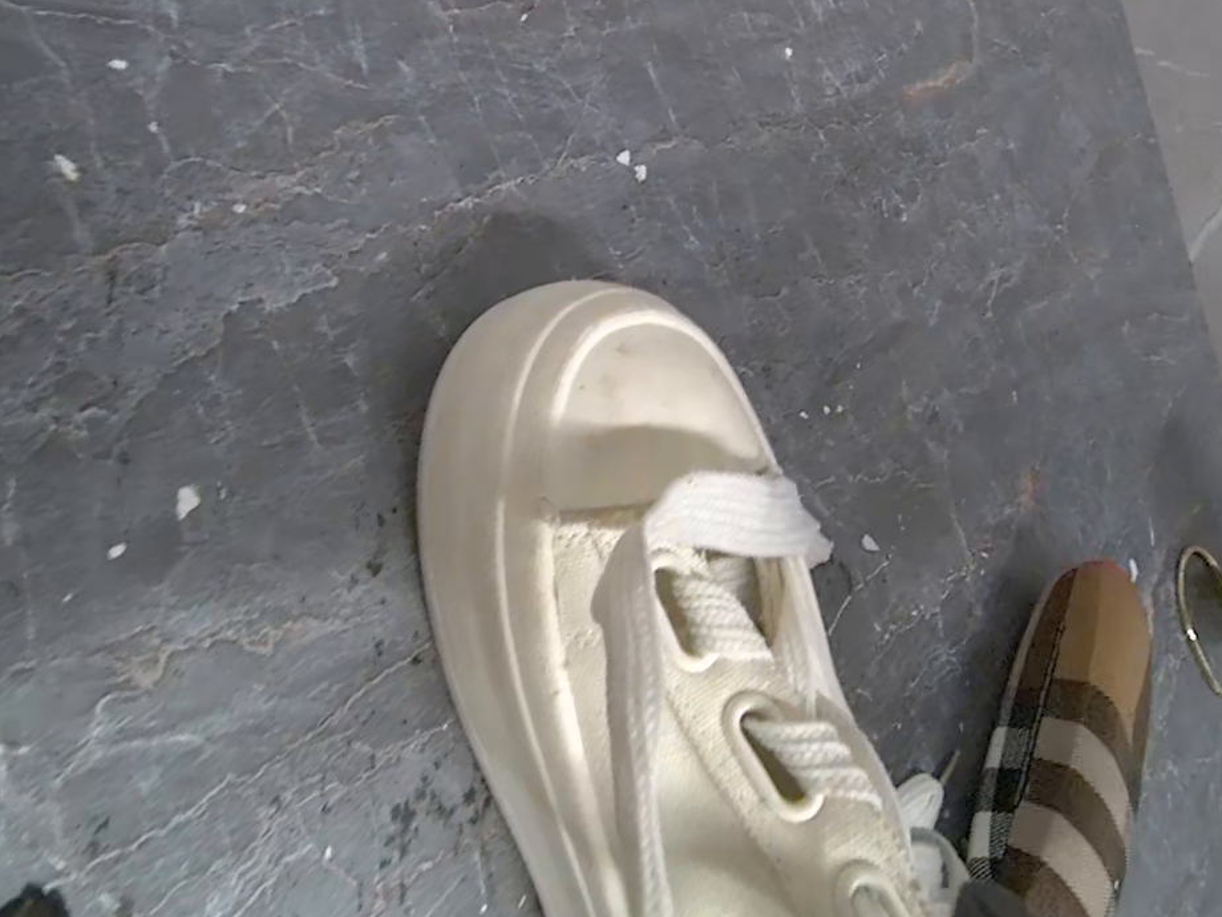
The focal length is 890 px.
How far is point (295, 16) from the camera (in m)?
0.222
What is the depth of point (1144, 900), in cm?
37.6
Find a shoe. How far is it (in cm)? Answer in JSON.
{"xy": [619, 536], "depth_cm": 18.7}
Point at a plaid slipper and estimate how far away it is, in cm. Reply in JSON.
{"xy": [1053, 812], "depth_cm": 28.9}
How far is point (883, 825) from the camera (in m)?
0.167
